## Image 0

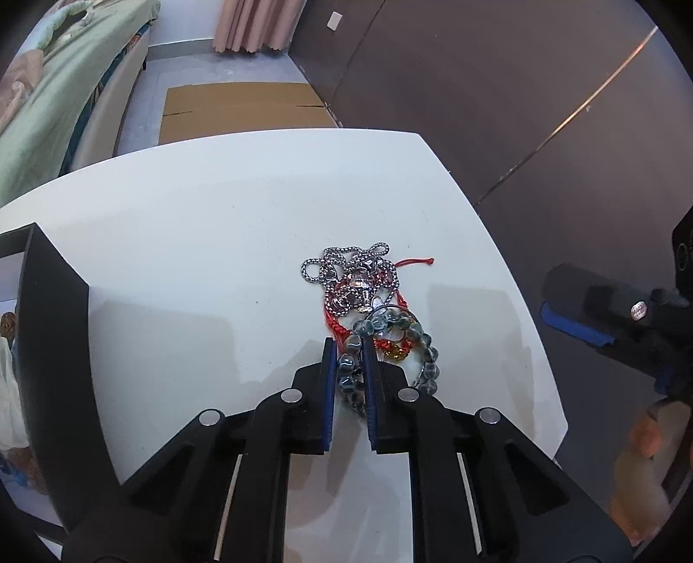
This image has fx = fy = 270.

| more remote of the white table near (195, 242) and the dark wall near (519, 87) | dark wall |
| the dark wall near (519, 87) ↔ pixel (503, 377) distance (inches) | 24 |
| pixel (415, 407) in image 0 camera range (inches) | 3 |
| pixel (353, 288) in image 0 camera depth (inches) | 6 |
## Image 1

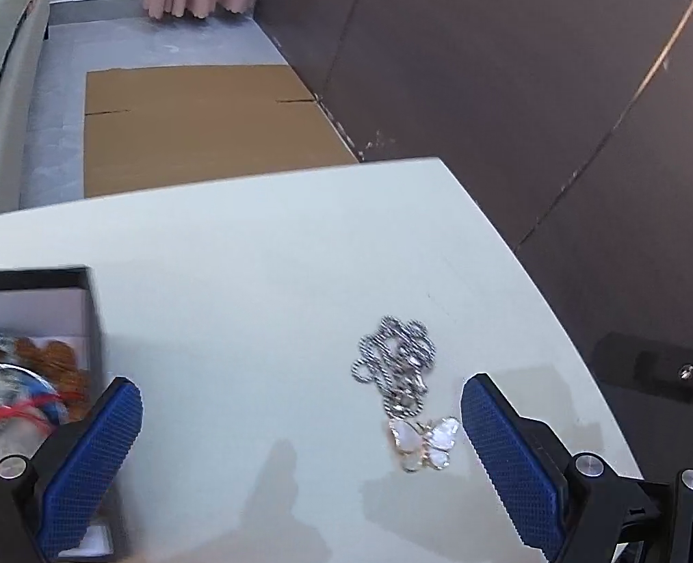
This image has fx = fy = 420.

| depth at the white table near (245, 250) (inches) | 10 |
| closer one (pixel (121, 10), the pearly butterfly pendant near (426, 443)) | pearly butterfly pendant near (426, 443) |
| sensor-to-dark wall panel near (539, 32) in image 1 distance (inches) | 23 |
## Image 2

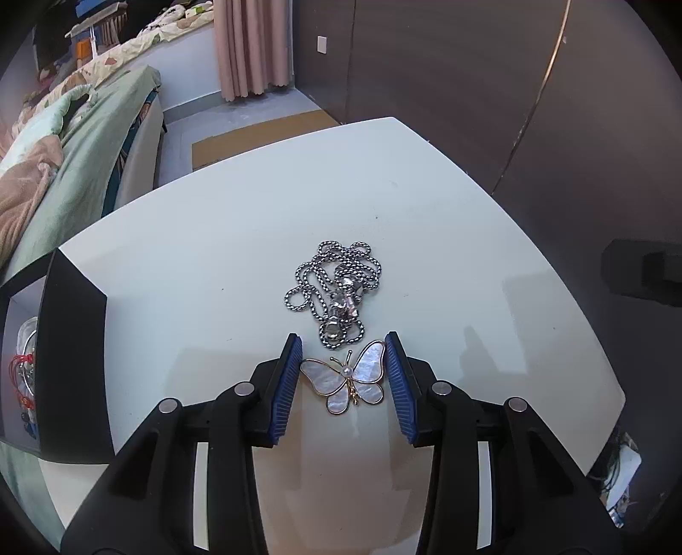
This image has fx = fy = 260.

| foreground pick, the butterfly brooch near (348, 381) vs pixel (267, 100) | butterfly brooch near (348, 381) |
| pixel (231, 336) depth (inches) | 5 |
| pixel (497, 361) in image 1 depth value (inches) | 11 |
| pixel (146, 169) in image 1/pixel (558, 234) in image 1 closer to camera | pixel (558, 234) in image 1 |
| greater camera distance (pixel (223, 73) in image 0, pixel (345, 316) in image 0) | pixel (223, 73) in image 0 |
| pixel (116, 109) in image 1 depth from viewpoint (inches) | 37 |
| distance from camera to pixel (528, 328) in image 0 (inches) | 8 |
